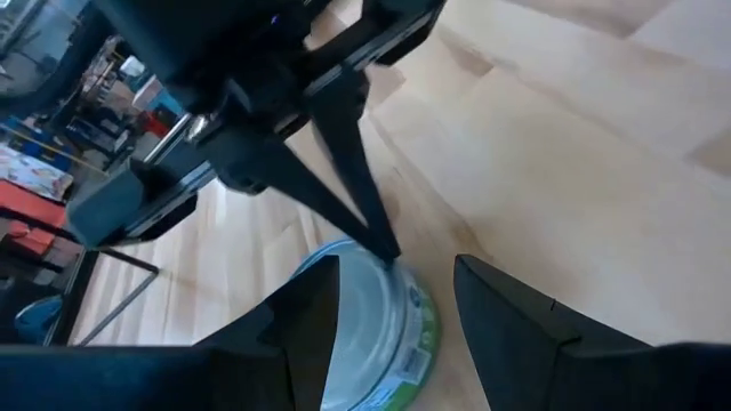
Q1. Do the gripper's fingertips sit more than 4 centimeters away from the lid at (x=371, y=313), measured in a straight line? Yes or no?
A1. Yes.

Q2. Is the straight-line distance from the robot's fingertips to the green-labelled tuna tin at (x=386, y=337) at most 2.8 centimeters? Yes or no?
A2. No.

